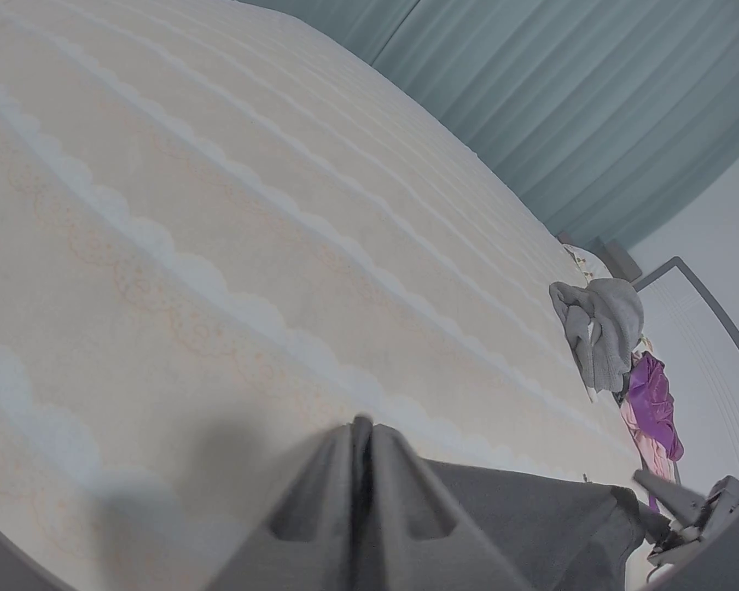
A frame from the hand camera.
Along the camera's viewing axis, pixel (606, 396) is 0.384 meters out.
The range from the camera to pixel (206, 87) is 0.182 meters.
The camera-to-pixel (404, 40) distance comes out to 0.979 meters.
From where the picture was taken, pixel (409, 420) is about 0.131 meters away.
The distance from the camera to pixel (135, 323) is 0.081 meters.
